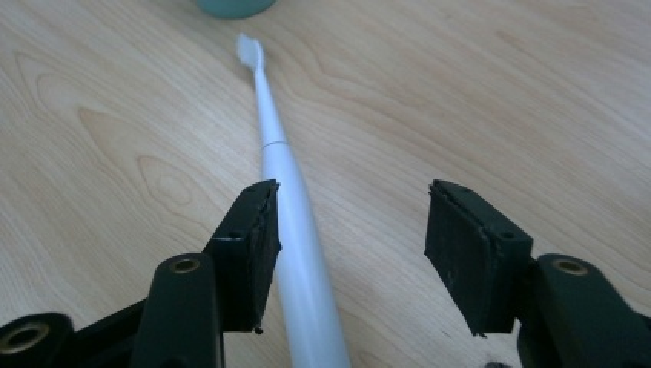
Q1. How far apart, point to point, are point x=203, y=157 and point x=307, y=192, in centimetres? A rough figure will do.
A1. Approx. 7 centimetres.

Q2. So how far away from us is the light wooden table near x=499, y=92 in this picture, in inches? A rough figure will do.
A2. Approx. 8 inches.

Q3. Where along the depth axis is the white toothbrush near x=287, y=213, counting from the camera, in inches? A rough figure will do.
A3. Approx. 7 inches.

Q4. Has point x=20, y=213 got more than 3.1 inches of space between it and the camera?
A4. Yes.

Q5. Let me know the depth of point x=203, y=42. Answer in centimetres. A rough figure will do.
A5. Approx. 23 centimetres.

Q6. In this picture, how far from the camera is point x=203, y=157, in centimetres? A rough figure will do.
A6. Approx. 20 centimetres.

